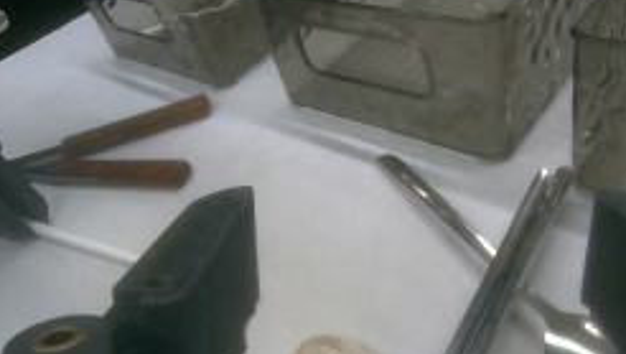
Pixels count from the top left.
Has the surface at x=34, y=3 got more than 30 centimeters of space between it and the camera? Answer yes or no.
yes
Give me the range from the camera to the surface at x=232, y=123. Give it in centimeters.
35 centimeters
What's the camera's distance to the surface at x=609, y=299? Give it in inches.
3 inches
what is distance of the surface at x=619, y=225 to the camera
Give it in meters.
0.08 meters
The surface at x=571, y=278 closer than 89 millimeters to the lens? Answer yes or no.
no
